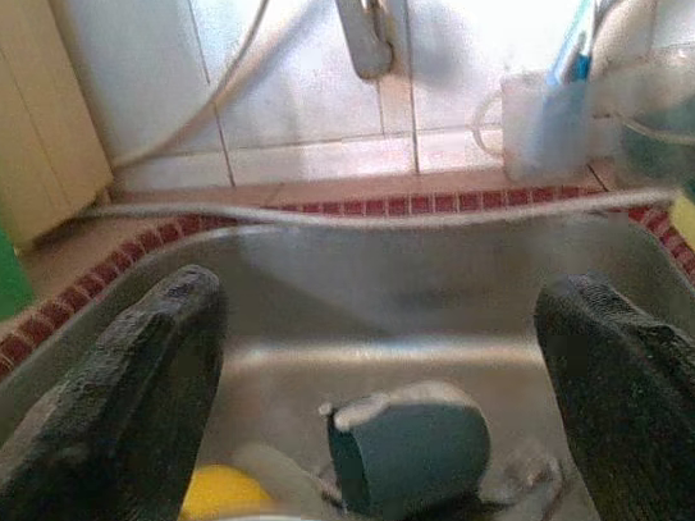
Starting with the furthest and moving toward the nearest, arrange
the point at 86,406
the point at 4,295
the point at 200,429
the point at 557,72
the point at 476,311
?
1. the point at 476,311
2. the point at 557,72
3. the point at 4,295
4. the point at 200,429
5. the point at 86,406

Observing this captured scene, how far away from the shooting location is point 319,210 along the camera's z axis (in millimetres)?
442

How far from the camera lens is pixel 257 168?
510 millimetres

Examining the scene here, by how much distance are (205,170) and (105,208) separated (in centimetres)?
10.1

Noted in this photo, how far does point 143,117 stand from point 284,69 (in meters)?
0.152

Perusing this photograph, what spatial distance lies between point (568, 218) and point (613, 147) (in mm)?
57

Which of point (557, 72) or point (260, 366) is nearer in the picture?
point (557, 72)

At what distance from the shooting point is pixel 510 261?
1.344 ft

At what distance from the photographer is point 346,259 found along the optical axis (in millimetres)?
441

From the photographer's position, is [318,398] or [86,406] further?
[318,398]

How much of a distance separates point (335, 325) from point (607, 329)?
402 millimetres

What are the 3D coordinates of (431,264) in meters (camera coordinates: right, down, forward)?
(0.069, 0.003, 0.428)

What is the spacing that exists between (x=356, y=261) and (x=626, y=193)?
0.208 m

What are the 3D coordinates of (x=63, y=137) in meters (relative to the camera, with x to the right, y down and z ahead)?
(-0.244, -0.105, 0.441)

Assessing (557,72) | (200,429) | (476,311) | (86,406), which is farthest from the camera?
(476,311)

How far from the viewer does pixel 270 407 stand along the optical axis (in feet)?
1.469

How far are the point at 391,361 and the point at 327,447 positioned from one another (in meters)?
0.100

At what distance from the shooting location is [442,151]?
1.545ft

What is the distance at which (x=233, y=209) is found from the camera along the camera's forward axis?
1.466ft

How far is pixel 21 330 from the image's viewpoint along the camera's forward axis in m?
0.320

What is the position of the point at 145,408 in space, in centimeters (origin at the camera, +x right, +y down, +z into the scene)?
(-2.6, 1.9, 6.5)

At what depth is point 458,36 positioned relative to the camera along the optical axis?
42.6 cm
